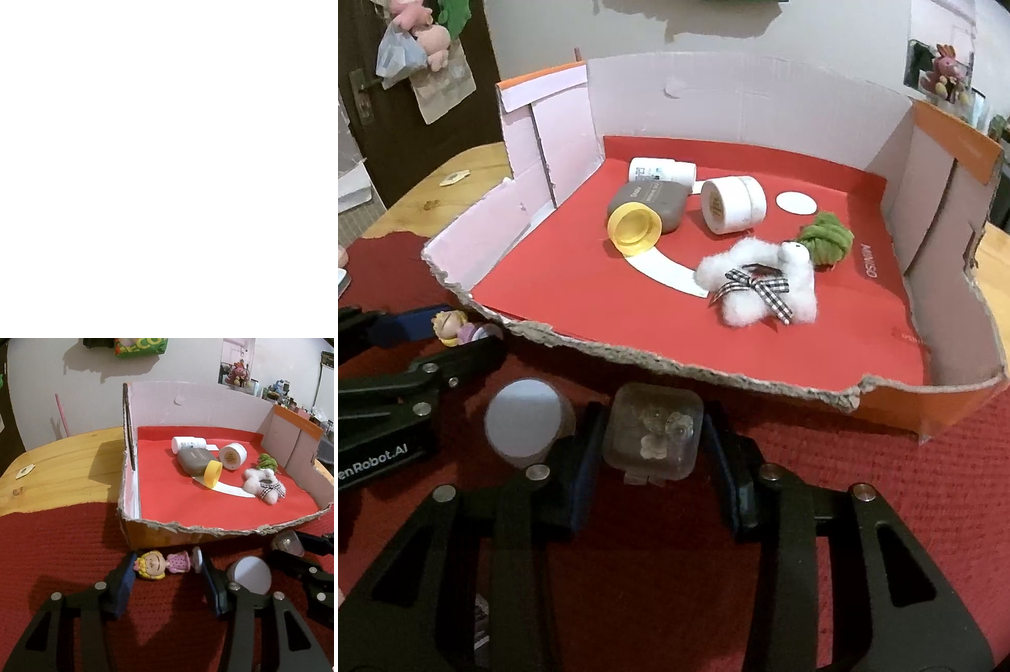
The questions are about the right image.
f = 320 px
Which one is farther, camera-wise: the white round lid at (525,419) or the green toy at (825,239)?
green toy
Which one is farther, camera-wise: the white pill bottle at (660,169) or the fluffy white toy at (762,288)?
white pill bottle
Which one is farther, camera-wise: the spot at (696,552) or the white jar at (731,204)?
white jar at (731,204)
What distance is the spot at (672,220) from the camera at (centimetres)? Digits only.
18.9
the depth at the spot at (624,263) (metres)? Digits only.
0.178
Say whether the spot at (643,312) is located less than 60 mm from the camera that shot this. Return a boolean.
False
